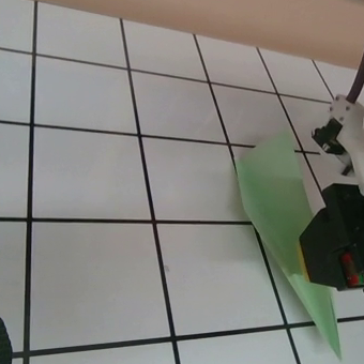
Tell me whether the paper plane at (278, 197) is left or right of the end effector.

right

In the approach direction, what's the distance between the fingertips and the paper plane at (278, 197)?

310mm

